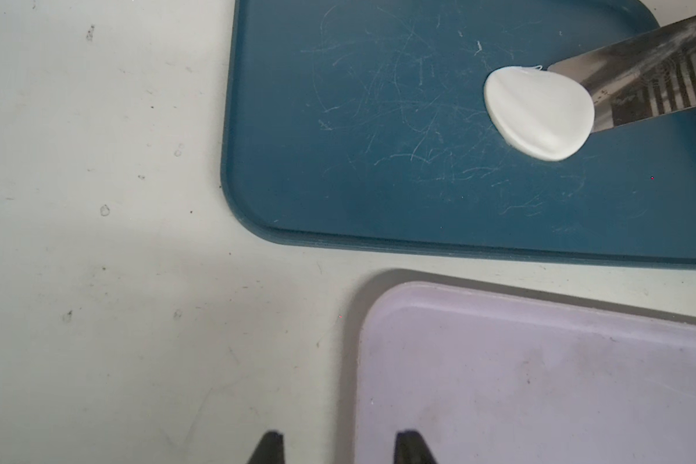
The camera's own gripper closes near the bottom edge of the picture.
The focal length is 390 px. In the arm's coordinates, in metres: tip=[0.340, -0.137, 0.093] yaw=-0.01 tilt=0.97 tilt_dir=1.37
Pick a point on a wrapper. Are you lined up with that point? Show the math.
Wrapper: pixel (538, 111)
Where the gripper would land if lowered vertically: (289, 443)
Gap right in the image ≈ 0.160 m
Gap up in the image ≈ 0.191 m
Image right, in the arm's axes = (cos(yaw), sin(yaw)) = (cos(-0.01), sin(-0.01)) = (1.000, -0.010)
Image up, in the arm's axes = (-sin(yaw), cos(yaw)) = (0.010, 1.000)
Move = gap right · image right + gap up · image up = 0.160 · (1.000, -0.010) + 0.191 · (0.010, 1.000) = (0.162, 0.189) m
Goal = tip + move = (0.340, -0.137) + (0.162, 0.189) = (0.502, 0.052) m
Distance to move = √(0.162² + 0.189²) = 0.249 m
Lined up (within 0.02 m)? 0.249 ≥ 0.02, so no
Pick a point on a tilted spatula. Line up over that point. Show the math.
Tilted spatula: pixel (682, 64)
Where the gripper would land if lowered vertically: (289, 443)
Gap right in the image ≈ 0.239 m
Gap up in the image ≈ 0.205 m
Image right, in the arm's axes = (cos(yaw), sin(yaw)) = (cos(-0.01), sin(-0.01)) = (1.000, -0.010)
Image up, in the arm's axes = (-sin(yaw), cos(yaw)) = (0.010, 1.000)
Move = gap right · image right + gap up · image up = 0.239 · (1.000, -0.010) + 0.205 · (0.010, 1.000) = (0.241, 0.203) m
Goal = tip + move = (0.340, -0.137) + (0.241, 0.203) = (0.581, 0.066) m
Distance to move = √(0.241² + 0.203²) = 0.315 m
Lined up already (within 0.02 m)? 0.315 ≥ 0.02, so no
